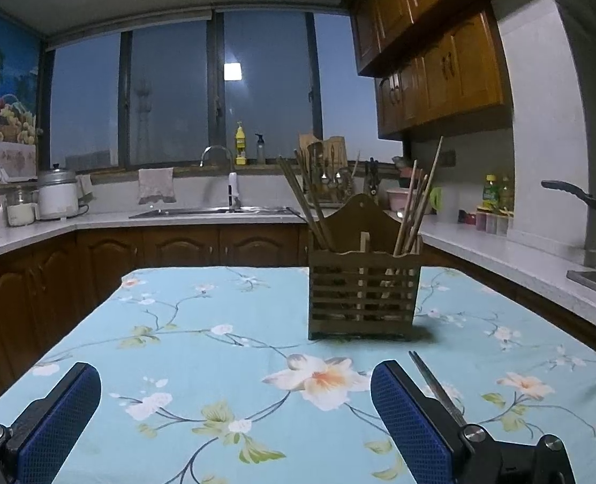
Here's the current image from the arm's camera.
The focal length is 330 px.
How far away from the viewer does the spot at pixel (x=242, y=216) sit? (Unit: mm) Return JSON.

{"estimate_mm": 1432}

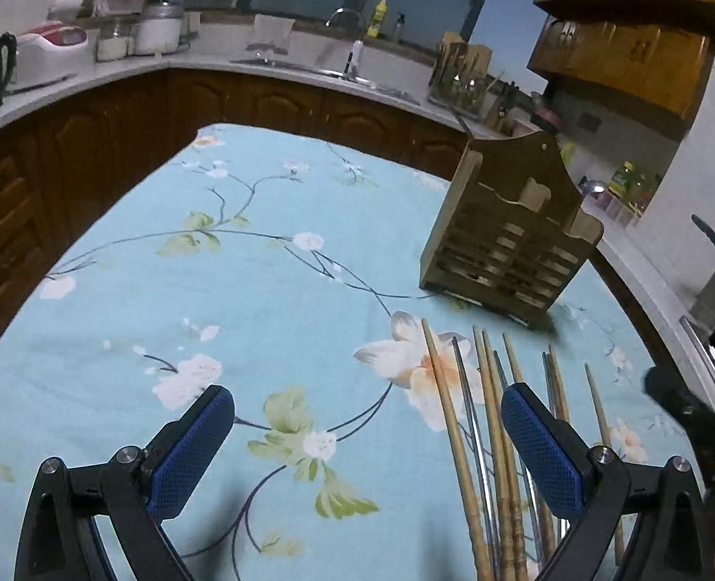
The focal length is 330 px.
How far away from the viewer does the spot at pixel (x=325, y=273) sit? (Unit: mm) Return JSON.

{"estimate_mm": 285}

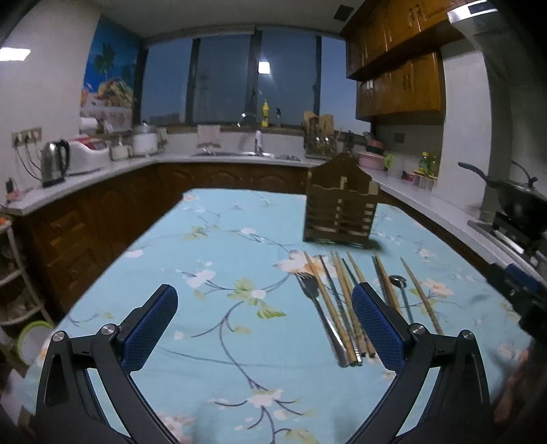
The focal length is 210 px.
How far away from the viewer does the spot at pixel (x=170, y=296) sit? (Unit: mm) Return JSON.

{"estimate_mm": 93}

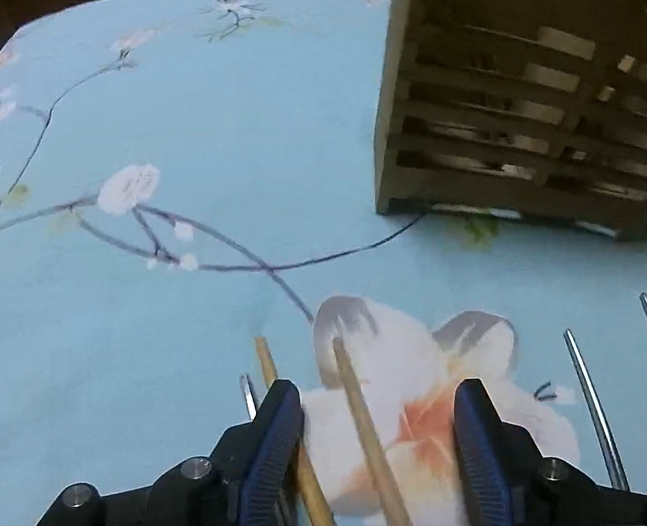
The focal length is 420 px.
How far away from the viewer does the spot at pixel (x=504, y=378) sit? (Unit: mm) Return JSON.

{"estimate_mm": 137}

